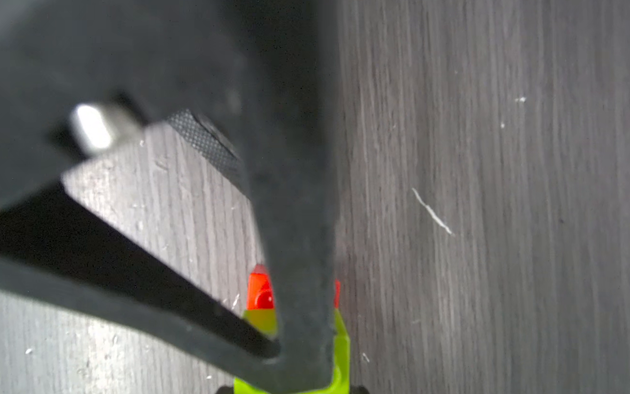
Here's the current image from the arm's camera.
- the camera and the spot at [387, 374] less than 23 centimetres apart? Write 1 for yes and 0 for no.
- 1
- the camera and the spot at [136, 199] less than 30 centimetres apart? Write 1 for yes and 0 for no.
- 1
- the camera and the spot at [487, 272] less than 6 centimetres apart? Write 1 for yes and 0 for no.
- 0
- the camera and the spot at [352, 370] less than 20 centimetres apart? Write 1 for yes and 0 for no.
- 1
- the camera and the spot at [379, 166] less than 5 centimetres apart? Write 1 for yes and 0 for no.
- 0
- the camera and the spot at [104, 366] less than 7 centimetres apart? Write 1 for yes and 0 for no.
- 0
